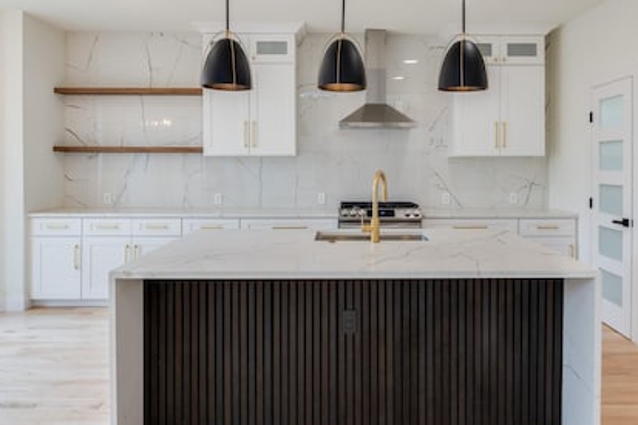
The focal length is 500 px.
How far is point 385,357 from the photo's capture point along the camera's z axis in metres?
2.45

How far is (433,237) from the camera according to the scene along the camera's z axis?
3070 millimetres

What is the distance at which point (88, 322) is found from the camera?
4322 mm

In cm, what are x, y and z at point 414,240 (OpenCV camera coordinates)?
(60, 17, 309)

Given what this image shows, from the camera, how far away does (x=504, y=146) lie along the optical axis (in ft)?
15.2

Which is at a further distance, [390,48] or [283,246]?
[390,48]

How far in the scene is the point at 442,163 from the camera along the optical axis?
501 cm

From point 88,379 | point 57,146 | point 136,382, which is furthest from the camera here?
point 57,146

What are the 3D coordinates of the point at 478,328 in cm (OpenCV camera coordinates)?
(77, 55, 241)

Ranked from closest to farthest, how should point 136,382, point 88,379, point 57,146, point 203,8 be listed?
point 136,382 → point 88,379 → point 203,8 → point 57,146

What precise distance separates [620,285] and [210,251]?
3079mm

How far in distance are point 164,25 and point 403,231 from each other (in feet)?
10.1

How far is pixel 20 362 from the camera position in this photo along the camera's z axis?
3.46 m

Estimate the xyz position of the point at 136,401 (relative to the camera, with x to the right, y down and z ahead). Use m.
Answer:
(-0.83, 0.86, 2.44)

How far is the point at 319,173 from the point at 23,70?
2.78 meters

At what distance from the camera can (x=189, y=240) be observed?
284 cm

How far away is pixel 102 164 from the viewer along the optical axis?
16.9 feet

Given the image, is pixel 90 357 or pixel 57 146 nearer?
pixel 90 357

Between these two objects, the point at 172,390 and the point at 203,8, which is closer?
the point at 172,390

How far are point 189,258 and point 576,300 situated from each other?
5.81ft

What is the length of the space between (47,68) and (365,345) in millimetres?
4135

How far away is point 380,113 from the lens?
4581 mm

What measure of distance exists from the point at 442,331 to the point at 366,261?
56cm
